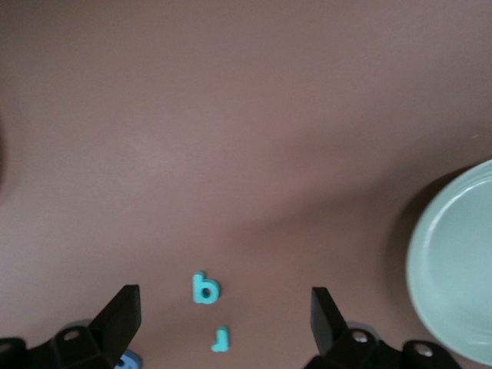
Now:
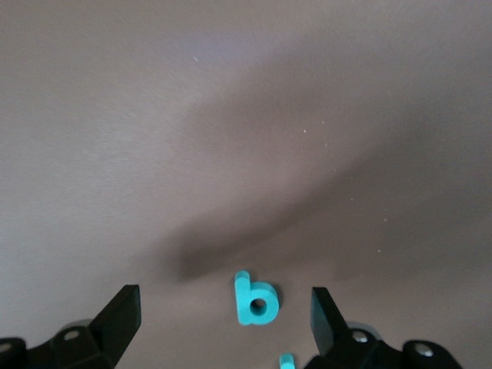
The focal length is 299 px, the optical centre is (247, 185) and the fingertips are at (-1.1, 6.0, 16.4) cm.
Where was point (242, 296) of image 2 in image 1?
[197, 286]
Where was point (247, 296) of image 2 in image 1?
[200, 286]
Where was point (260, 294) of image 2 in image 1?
[207, 285]
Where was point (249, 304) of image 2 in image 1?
[201, 290]
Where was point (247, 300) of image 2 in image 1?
[199, 288]
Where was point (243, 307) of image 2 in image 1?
[197, 292]
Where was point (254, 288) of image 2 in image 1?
[204, 281]
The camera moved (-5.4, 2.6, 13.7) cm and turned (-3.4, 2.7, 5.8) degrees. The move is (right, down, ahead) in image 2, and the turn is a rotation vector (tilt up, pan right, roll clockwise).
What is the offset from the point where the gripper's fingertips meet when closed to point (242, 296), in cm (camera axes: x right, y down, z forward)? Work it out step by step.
In image 1: (197, 286)
Lens distortion: small
Without the rotation = (197, 286) rotated by (3.4, -2.7, -5.8) degrees = (193, 273)
Parallax in x = 193 − 242 = -49 px
Pixels from centre = 193 − 247 = -54 px
Depth = (focal length × move right − pixels from centre × move ahead) ÷ parallax = (299 × (-5.4) − (-54) × 13.7) ÷ (-49) = (-1614.6 − (-739.8)) ÷ (-49) = -874.8 ÷ (-49) = 17.9 cm
Right of the camera = (x − centre x) × depth ÷ focal length = (242 − 247) × 17.9 ÷ 299 = -0.3 cm
Down from the camera = (y − centre y) × depth ÷ focal length = (296 − 185) × 17.9 ÷ 299 = 6.6 cm
From the fingertips = (right, down, depth) − fingertips = (-0.3, 6.6, 17.9) − (-1.1, 6.0, 16.4) = (0.8, 0.6, 1.5) cm
Between the fingers? maybe
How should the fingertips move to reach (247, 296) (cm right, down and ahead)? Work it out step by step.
In image 1: (200, 286)
Lens distortion: small
Without the rotation = (200, 286) rotated by (3.4, -2.7, -5.8) degrees = (196, 272)
Parallax in x = 196 − 247 = -51 px
Pixels from centre = 196 − 247 = -51 px
Depth = (focal length × move right − pixels from centre × move ahead) ÷ parallax = (299 × (-5.4) − (-51) × 13.7) ÷ (-51) = (-1614.6 − (-698.7)) ÷ (-51) = -915.9 ÷ (-51) = 18.0 cm
Right of the camera = (x − centre x) × depth ÷ focal length = (247 − 247) × 18.0 ÷ 299 = 0.0 cm
Down from the camera = (y − centre y) × depth ÷ focal length = (296 − 185) × 18.0 ÷ 299 = 6.7 cm
From the fingertips = (right, down, depth) − fingertips = (0.0, 6.7, 18.0) − (-1.1, 6.0, 16.4) = (1.1, 0.7, 1.6) cm
Between the fingers? maybe
